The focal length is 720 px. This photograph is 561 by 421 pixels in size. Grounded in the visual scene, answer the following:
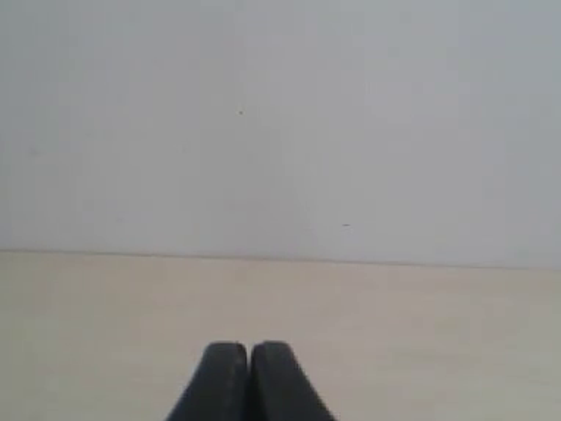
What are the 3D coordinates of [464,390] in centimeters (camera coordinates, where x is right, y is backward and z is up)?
(14.0, -56.7, -13.8)

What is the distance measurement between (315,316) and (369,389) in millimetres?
104

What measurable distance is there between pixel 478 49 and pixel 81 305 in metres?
0.436

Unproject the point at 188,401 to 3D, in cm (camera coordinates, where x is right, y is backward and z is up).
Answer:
(-1.2, -9.5, -2.5)

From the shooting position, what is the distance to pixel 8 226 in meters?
0.799

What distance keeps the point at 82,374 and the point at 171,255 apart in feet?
0.621

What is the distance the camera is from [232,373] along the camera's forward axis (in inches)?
4.04

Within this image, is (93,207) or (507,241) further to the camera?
(93,207)

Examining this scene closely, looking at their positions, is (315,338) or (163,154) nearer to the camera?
(315,338)

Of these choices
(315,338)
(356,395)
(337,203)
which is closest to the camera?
(356,395)

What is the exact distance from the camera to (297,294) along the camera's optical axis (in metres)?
0.697

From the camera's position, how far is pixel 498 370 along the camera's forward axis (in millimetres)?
583

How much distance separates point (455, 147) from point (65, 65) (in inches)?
14.52

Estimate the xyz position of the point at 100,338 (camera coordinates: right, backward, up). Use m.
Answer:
(-0.165, -0.660, -0.117)

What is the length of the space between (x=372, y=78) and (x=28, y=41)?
0.324 metres

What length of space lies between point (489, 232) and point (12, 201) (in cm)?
49.5

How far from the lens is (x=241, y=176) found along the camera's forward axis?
702 millimetres

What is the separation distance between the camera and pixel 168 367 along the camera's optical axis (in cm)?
61.8

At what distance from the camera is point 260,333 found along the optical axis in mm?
648

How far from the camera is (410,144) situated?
0.649 meters

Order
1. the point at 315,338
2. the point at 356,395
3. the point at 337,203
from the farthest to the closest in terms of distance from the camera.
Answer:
the point at 337,203 → the point at 315,338 → the point at 356,395

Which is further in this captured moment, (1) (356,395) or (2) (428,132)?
(2) (428,132)

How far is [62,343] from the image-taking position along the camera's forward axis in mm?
658
